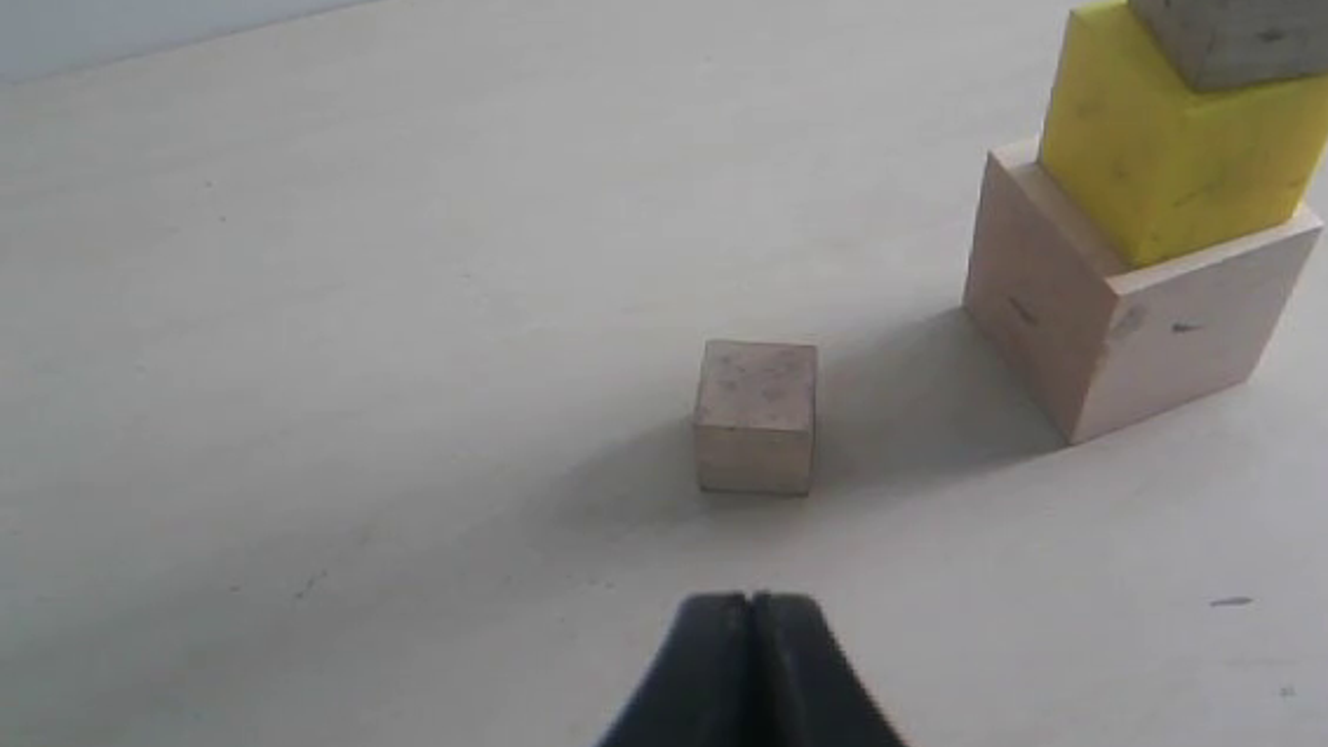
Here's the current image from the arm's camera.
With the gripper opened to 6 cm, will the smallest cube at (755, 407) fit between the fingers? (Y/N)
Y
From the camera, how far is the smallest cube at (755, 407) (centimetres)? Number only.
38.9
